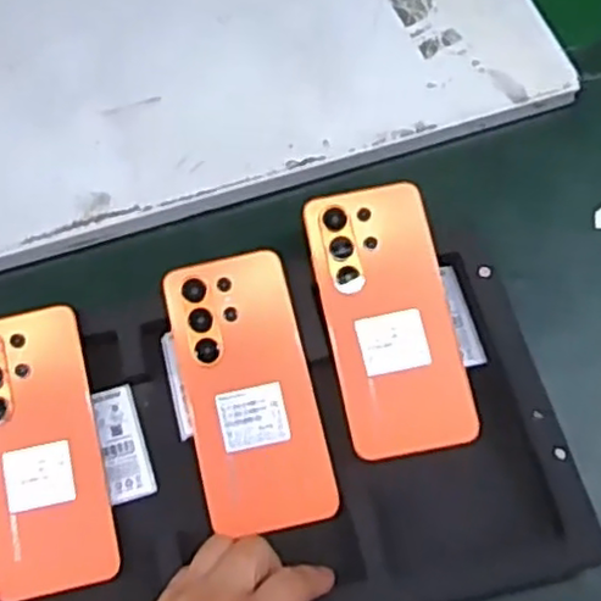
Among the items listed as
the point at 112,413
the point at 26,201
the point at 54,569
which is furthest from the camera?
the point at 26,201

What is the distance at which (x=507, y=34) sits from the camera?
1.993 ft

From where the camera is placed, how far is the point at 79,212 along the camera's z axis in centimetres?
54.3

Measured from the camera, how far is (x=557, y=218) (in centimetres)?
57.4

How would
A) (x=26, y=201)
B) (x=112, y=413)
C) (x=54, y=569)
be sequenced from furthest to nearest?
(x=26, y=201) → (x=112, y=413) → (x=54, y=569)

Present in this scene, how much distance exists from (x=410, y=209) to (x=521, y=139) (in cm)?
11.9

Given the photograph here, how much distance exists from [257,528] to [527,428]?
0.169 metres

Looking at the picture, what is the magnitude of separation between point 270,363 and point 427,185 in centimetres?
18.1

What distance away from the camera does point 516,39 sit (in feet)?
1.985

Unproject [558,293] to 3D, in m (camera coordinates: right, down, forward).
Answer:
(0.175, -0.006, 0.562)

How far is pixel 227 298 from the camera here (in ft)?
1.645

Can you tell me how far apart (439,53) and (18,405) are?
1.305 ft

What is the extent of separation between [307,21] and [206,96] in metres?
0.107

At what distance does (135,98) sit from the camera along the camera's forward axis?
586mm

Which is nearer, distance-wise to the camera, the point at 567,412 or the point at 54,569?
the point at 54,569

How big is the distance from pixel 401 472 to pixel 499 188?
0.218 m

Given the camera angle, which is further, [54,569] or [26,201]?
[26,201]

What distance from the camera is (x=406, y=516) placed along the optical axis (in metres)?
0.473

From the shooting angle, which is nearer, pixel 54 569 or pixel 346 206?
pixel 54 569

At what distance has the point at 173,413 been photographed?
497 millimetres

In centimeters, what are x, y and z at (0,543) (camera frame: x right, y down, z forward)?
(-17.3, 14.0, 44.8)

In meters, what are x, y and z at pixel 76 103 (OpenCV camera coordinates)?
(-0.170, -0.149, 0.579)

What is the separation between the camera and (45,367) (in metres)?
0.479
